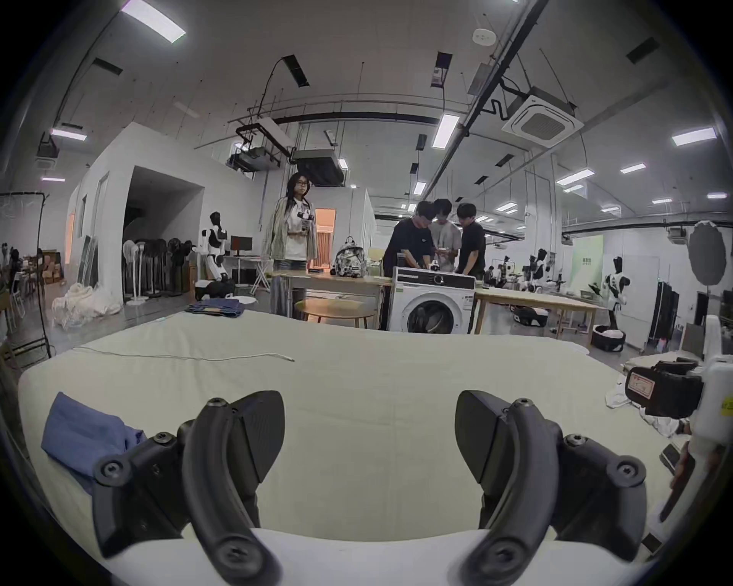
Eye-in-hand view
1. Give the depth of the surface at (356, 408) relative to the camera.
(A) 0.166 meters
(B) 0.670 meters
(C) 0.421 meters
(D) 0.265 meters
(C)
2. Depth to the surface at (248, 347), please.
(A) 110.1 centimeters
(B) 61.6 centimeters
(B)
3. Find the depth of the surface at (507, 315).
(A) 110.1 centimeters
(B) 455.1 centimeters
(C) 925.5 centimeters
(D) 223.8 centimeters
(B)
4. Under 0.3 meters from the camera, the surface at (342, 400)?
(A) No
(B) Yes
(A)
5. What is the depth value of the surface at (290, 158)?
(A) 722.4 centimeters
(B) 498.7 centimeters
(B)
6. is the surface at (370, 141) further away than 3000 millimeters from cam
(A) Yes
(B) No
(A)
